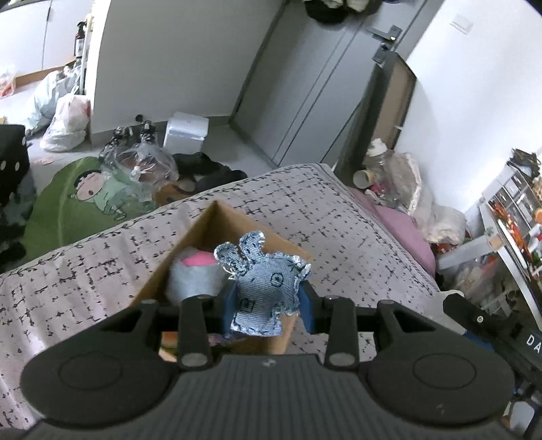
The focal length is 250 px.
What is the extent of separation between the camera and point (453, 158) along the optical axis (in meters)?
0.797

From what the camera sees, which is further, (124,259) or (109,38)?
(109,38)

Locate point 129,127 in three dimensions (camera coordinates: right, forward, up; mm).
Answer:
(-670, 1017, 476)

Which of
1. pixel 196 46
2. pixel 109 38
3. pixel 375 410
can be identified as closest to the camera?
pixel 375 410

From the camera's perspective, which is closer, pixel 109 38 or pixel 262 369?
pixel 262 369

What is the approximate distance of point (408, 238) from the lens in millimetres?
643

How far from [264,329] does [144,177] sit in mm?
1005

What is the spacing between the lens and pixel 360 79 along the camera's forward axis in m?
0.952

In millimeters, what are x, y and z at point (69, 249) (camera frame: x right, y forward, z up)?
(-281, 274, -34)

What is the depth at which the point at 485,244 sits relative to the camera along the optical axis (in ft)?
1.557

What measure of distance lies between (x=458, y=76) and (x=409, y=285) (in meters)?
0.867

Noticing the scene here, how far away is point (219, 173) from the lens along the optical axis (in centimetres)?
112.6

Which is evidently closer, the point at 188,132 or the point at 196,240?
the point at 196,240

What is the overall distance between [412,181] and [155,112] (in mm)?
1234

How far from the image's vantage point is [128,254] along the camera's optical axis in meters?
0.315

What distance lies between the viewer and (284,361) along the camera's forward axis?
0.194 ft

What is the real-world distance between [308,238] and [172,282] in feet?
0.970

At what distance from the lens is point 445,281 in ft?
3.036

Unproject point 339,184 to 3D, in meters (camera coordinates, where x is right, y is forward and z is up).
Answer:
(0.195, 0.666, 0.115)

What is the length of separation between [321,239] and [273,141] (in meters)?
1.062

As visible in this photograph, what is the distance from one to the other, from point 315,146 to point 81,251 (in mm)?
1177

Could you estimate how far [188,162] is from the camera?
3.583 feet

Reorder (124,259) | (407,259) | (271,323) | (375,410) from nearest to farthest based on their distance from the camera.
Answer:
(375,410), (271,323), (124,259), (407,259)
